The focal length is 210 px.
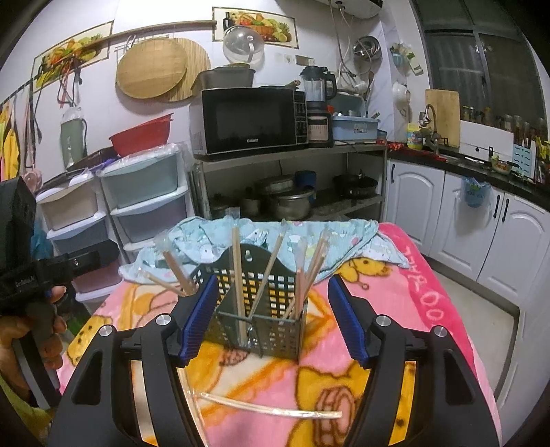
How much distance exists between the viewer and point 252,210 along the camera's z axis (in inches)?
43.53

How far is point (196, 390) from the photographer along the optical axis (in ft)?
0.727

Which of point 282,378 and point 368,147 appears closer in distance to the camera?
point 282,378

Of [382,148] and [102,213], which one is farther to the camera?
[382,148]

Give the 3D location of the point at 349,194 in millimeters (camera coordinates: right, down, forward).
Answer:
(478, -197, 1260)

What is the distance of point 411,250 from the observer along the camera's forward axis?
1.577 ft

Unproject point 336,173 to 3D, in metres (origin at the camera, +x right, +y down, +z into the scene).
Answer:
(0.478, -0.392, 1.515)

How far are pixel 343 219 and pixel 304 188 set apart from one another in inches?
12.05

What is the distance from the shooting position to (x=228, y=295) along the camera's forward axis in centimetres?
28.1

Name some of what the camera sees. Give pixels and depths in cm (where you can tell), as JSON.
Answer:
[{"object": "blanket", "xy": [426, 275], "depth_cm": 38.9}, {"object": "caddy", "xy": [261, 309]}]

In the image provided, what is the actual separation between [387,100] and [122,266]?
6.197 feet

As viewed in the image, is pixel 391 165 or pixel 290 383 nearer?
pixel 290 383

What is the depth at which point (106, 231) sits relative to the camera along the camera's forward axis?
684mm

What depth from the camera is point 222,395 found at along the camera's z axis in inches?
8.63

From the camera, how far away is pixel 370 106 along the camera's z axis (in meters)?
1.417

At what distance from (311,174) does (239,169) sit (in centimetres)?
41.3

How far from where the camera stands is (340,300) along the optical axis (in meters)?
0.098

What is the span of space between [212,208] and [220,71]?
2.150 feet
